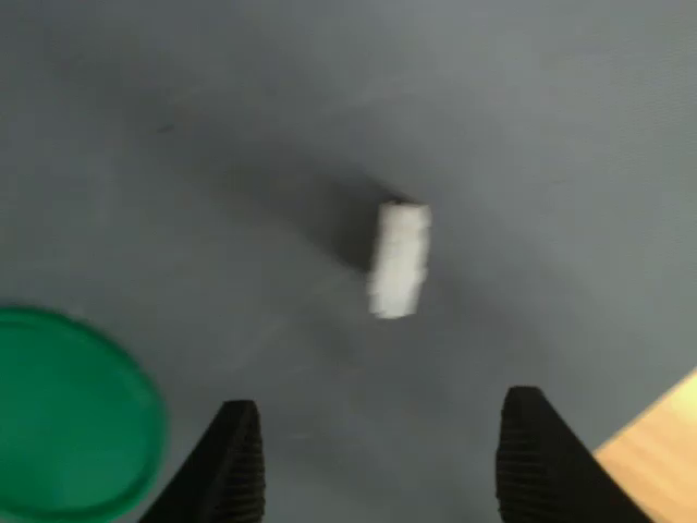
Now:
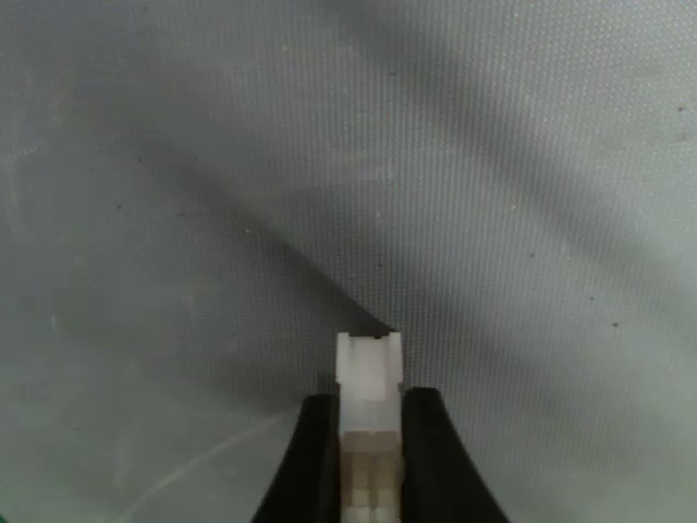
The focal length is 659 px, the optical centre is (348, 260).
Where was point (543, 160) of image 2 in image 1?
[495, 77]
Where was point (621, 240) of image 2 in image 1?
[546, 126]
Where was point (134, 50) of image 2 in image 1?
[250, 25]
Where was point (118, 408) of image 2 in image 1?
[227, 276]
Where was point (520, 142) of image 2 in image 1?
[480, 66]
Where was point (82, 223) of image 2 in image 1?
[211, 141]
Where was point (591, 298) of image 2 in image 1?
[532, 167]
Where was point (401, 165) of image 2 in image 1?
[410, 86]
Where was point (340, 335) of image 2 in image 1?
[382, 205]
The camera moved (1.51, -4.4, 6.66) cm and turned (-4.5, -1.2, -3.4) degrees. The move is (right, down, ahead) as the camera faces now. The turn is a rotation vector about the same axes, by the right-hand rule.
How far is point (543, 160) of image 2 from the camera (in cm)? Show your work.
Same point in image 1: (495, 77)
Lens distortion: small
Corrected for the turn = (495, 77) rotated by (4.5, 1.2, 3.4) degrees = (526, 29)
Shift in y = 29 - 160 = -131 px
Pixels from centre = 29 - 260 = -231 px
Depth = (focal length * move down - pixels from centre * move ahead) / shift = (659 * (-4.4) - (-231) * 6.66) / (-131) = (-2899.6 - (-1538.46)) / (-131) = -1361.14 / (-131) = 10.4 cm
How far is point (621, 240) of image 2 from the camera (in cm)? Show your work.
Same point in image 1: (546, 126)
Lens distortion: small
Corrected for the turn = (546, 126) rotated by (4.5, 1.2, 3.4) degrees = (574, 83)
Shift in y = 83 - 240 = -157 px
Pixels from centre = 83 - 260 = -177 px
Depth = (focal length * move down - pixels from centre * move ahead) / shift = (659 * (-4.4) - (-177) * 6.66) / (-157) = (-2899.6 - (-1178.82)) / (-157) = -1720.78 / (-157) = 11.0 cm
